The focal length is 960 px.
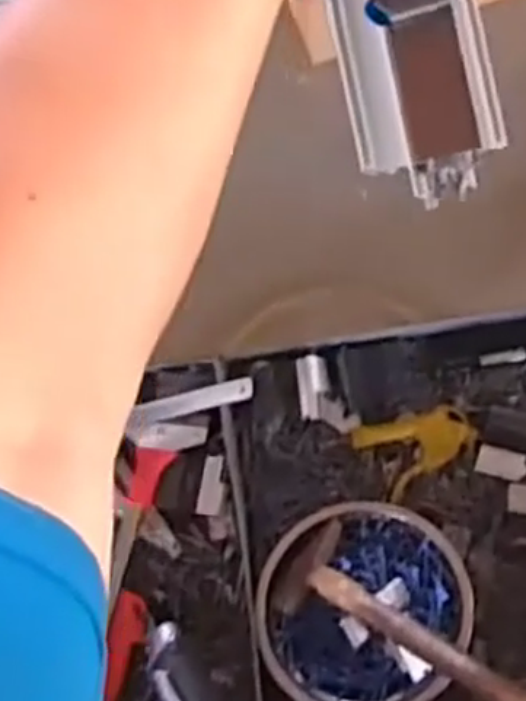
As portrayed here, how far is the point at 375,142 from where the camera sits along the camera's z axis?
1.570ft

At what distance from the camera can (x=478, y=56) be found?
47.1cm

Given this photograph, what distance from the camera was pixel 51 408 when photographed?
26.8cm

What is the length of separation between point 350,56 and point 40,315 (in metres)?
0.269

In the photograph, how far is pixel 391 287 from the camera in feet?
5.060

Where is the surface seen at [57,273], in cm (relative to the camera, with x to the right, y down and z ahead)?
(-5.3, -2.0, 27.2)

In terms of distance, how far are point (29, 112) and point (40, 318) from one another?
53mm

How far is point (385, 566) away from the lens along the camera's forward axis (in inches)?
36.24

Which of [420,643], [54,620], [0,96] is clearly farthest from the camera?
[420,643]

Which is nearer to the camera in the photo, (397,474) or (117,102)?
(117,102)

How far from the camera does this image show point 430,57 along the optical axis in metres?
0.412

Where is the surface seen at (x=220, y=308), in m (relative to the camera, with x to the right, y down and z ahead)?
(-0.059, -0.061, 1.498)

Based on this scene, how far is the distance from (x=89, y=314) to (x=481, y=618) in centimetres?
79.9

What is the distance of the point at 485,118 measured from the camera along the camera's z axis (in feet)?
1.546

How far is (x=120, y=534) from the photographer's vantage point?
0.957 m

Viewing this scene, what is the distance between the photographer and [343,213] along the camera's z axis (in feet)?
4.997

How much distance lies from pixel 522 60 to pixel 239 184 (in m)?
0.495

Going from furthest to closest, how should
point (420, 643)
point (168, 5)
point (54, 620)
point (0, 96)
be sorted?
1. point (420, 643)
2. point (168, 5)
3. point (0, 96)
4. point (54, 620)

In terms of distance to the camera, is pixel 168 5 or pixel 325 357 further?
pixel 325 357

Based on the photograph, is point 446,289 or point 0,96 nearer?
point 0,96

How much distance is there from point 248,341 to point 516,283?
43.4 cm

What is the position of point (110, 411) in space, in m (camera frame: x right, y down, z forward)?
(-0.043, 0.018, 0.287)

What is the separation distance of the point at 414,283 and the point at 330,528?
0.680 meters
